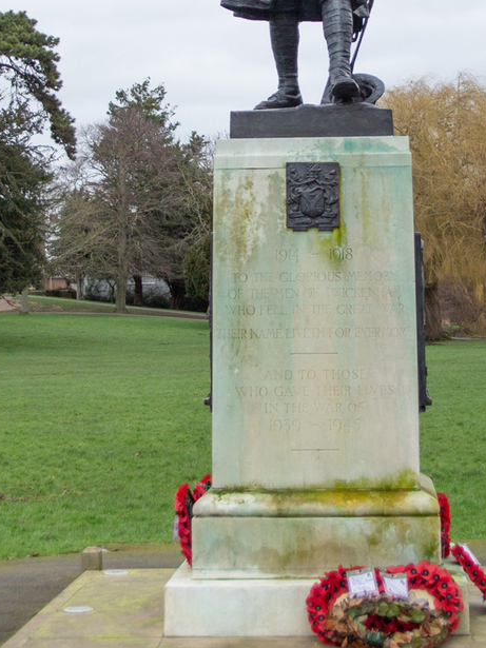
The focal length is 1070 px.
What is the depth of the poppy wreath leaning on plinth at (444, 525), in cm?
590.2
